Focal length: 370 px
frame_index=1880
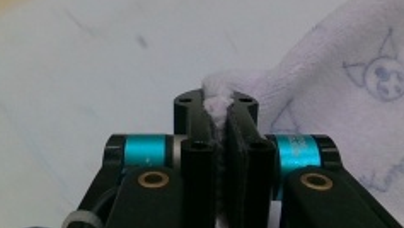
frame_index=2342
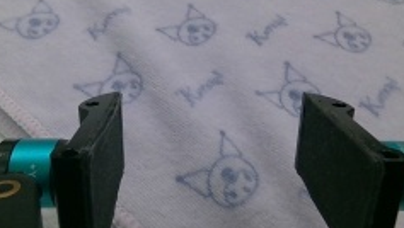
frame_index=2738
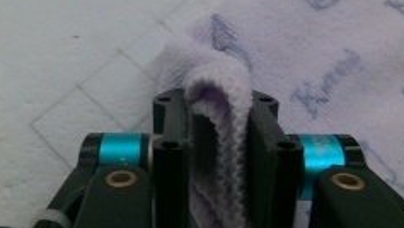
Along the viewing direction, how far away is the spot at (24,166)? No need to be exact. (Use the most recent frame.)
Approx. 106mm.

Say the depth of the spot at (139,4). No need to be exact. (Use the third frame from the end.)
Approx. 254mm.

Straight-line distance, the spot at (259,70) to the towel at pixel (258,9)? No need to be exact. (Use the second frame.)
Approx. 48mm.

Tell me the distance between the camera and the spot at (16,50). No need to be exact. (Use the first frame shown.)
Approx. 231mm.

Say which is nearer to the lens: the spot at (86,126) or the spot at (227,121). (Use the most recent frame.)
The spot at (227,121).

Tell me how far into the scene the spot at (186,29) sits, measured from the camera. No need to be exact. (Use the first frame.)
Approx. 240mm.

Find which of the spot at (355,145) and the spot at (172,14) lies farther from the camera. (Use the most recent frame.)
The spot at (172,14).

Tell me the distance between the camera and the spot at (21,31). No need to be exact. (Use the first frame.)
Approx. 240mm.

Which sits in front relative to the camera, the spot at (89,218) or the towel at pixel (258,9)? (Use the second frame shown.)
The spot at (89,218).

